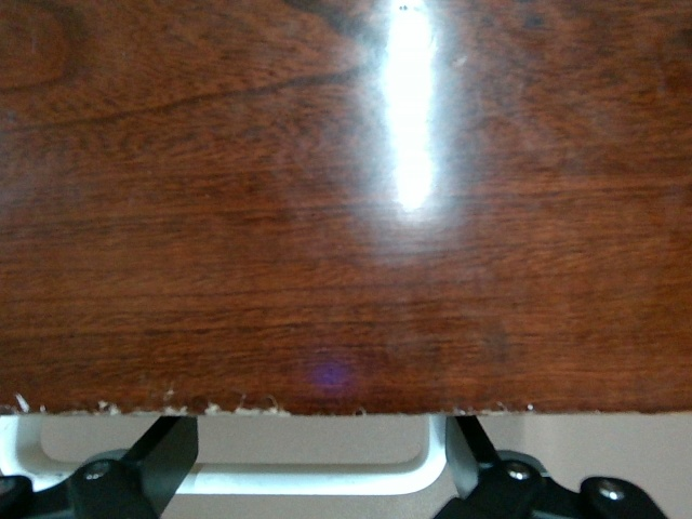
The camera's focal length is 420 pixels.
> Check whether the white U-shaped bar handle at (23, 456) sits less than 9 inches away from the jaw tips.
Yes.
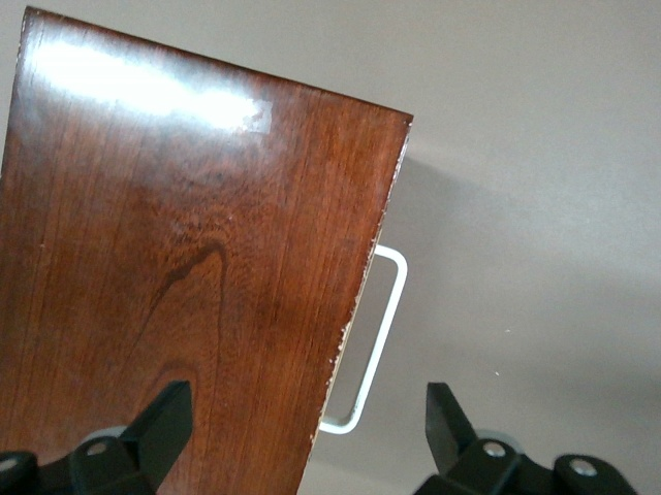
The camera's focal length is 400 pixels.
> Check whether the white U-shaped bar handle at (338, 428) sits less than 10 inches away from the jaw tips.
Yes.
